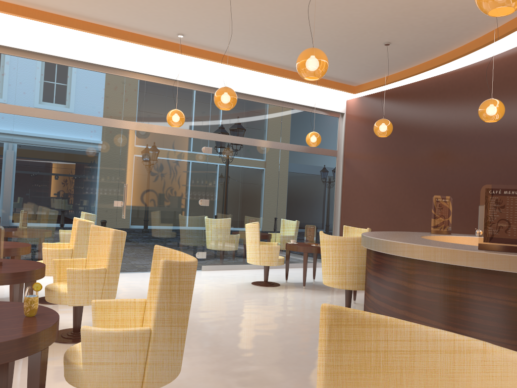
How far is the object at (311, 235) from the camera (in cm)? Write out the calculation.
Edges: (310, 225), (310, 243)
Actual size ≈ 30.9 cm
Apparent size = 243 - 225 = 18 px
Focal length ≈ 450 px
Depth = focal length * actual size / apparent size = 450 * 30.9 / 18 = 772.5 cm
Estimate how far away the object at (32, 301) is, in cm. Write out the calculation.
Edges: (35, 282), (28, 316)
Actual size ≈ 17.8 cm
Apparent size = sqrt((35 - 28)^2 + (316 - 282)^2) = 35 px
Depth = focal length * actual size / apparent size = 450 * 17.8 / 35 = 228.9 cm
